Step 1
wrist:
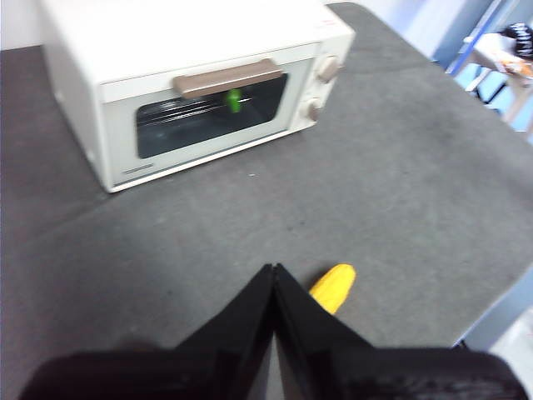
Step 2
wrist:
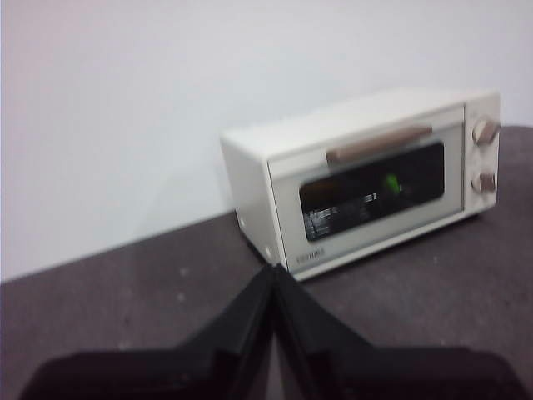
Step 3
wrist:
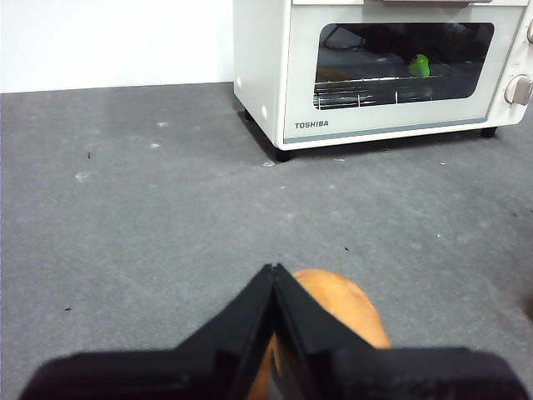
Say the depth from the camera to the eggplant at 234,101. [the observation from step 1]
51.7 cm
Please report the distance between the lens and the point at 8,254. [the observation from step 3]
31.3 cm
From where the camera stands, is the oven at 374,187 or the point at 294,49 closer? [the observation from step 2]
the oven at 374,187
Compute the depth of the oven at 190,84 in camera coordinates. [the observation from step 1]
40.7 cm
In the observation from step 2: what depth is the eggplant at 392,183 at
52.0 cm
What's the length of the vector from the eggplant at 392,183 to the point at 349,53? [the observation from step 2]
45.7 cm
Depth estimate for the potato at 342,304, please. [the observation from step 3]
20.5 cm
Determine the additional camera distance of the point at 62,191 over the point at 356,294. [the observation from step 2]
21.4 cm
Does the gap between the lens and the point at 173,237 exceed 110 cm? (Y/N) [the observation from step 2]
N
